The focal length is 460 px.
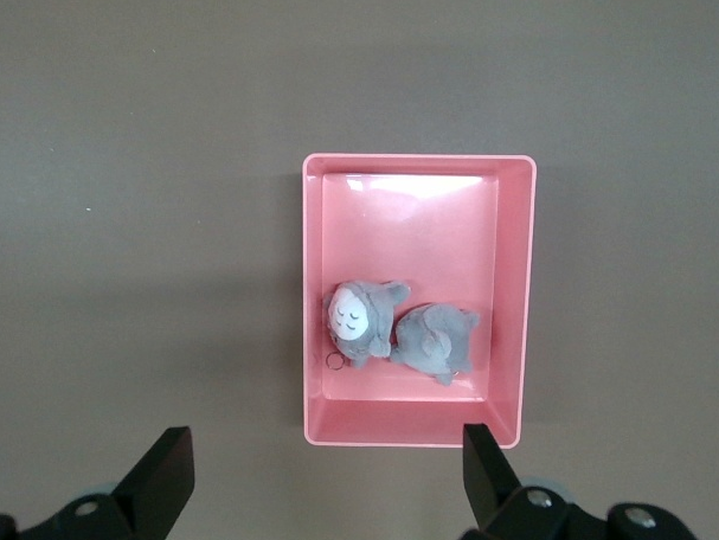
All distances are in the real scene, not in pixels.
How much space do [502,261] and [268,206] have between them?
29.7 centimetres

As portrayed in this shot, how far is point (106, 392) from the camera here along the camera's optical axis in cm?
61.8

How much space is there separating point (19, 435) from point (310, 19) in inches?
26.68

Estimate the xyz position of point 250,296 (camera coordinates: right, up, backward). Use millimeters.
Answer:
(-141, -35, -595)

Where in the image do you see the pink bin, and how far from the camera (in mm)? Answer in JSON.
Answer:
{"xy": [515, 313], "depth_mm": 513}

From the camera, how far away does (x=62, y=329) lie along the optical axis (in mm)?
607

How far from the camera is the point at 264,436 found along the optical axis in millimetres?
622

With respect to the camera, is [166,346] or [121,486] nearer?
[121,486]

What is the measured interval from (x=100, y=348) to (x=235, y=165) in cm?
30.7

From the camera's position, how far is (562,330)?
0.593 meters

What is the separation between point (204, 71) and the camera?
1.826 ft

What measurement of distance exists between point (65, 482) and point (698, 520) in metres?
0.876

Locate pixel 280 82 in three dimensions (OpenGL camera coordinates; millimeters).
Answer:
(-97, 230, -557)

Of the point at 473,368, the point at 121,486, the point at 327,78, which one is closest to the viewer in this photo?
the point at 121,486

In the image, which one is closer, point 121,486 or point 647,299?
point 121,486

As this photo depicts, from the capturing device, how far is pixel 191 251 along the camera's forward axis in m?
0.588

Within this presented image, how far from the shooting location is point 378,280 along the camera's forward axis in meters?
0.589

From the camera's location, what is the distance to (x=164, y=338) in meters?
0.605
